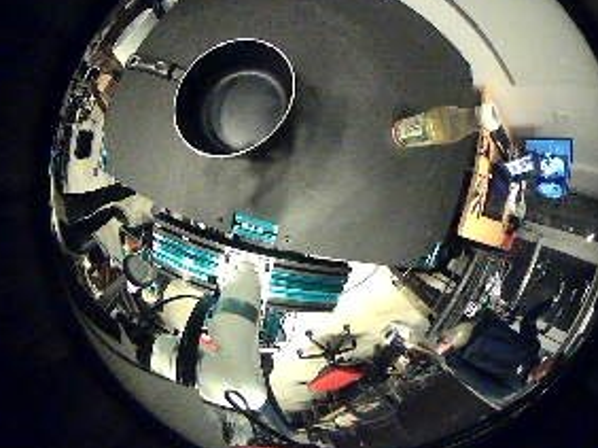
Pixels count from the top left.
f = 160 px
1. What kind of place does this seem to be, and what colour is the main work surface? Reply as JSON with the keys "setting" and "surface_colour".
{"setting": "cluttered indoor lab or workshop", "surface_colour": "dark grey"}
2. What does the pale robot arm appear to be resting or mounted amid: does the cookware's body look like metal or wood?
The cookware's body looks like it is made of metal with a dark coating.
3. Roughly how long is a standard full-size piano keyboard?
About 1.2 metres
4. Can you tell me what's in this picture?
A fisheye view shows a black pot and a bottle of yellowish liquid on a dark tabletop, with a pale robot arm and a cluttered room beyond.
5. Is the surface at 401,313 nearer the camera than the spot at 370,183 is? Yes or no?
no
6. Check which of the black pot at 236,98 and the surface at 225,156 is farther from the camera.
black pot at 236,98
7. I'd like the distance from the camera to the surface at 393,302. [metres] Leave out the unit.
1.631
